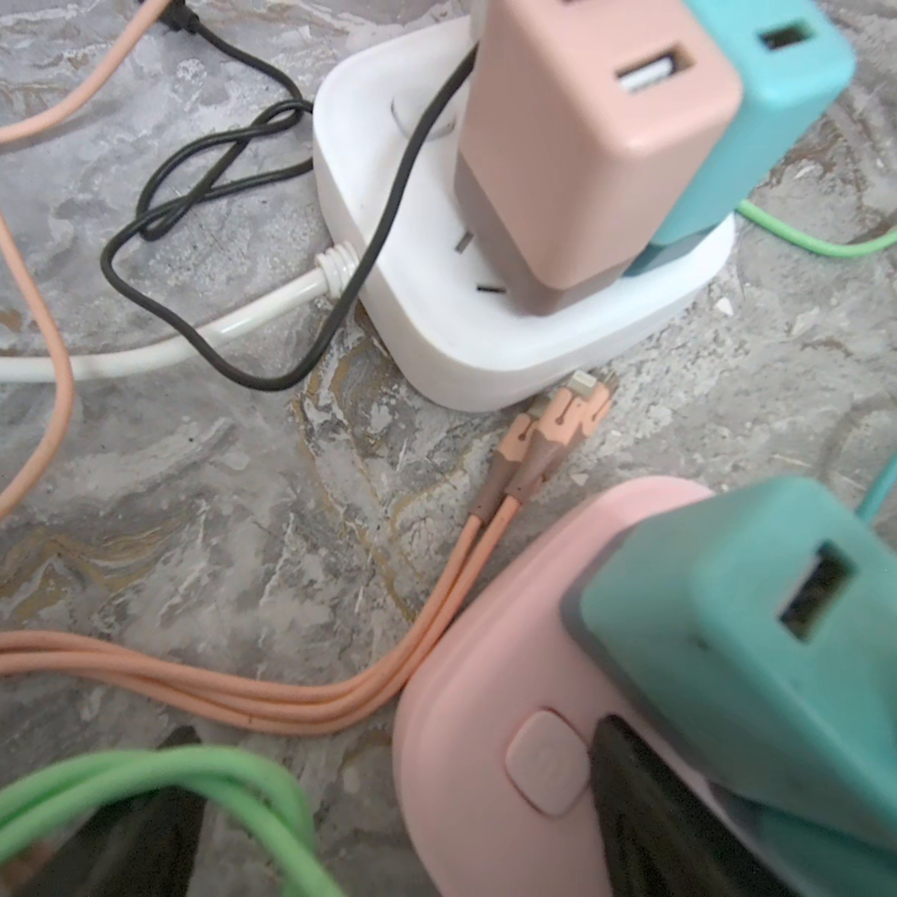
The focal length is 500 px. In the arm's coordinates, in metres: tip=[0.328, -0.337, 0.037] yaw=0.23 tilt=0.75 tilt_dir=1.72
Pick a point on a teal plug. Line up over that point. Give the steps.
Teal plug: pixel (766, 627)
Going straight down, the gripper lands at: (392, 747)
Offset right in the picture ≈ 0.041 m
Offset up in the picture ≈ 0.020 m
Picture right, in the arm's axes = (cos(yaw), sin(yaw)) = (cos(0.23), sin(0.23)) = (0.974, 0.228)
Picture up, in the arm's axes = (-sin(yaw), cos(yaw)) = (-0.228, 0.974)
Move = offset right * picture right + offset up * picture up = 0.041 * (0.974, 0.228) + 0.020 * (-0.228, 0.974) = (0.035, 0.029) m
New position = tip + move = (0.328, -0.337) + (0.035, 0.029) = (0.363, -0.308) m
Distance to move = sqrt(0.035^2 + 0.029^2) = 0.045 m
Lined up before moving (within 0.02 m)? 0.045 >= 0.02, so no
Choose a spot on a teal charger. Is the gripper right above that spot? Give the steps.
Teal charger: pixel (781, 42)
Going straight down, the gripper lands at: (392, 747)
Offset right in the picture ≈ 0.064 m
Offset up in the picture ≈ 0.109 m
Picture right, in the arm's axes = (cos(yaw), sin(yaw)) = (cos(0.23), sin(0.23)) = (0.974, 0.228)
Picture up, in the arm's axes = (-sin(yaw), cos(yaw)) = (-0.228, 0.974)
Move = offset right * picture right + offset up * picture up = 0.064 * (0.974, 0.228) + 0.109 * (-0.228, 0.974) = (0.037, 0.121) m
New position = tip + move = (0.328, -0.337) + (0.037, 0.121) = (0.365, -0.216) m
Distance to move = sqrt(0.037^2 + 0.121^2) = 0.127 m
Lined up (within 0.02 m)? 0.127 >= 0.02, so no
